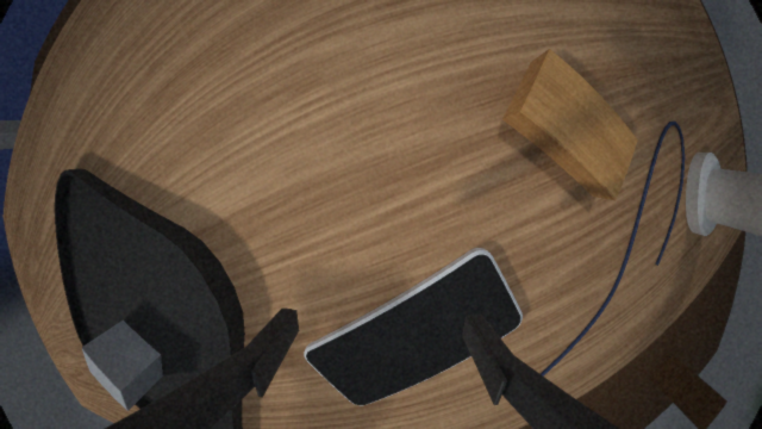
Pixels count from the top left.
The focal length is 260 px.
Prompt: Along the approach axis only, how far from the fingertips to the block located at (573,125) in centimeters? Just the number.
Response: 3.5

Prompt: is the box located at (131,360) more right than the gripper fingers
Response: No.

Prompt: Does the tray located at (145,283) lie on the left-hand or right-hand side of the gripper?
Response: left

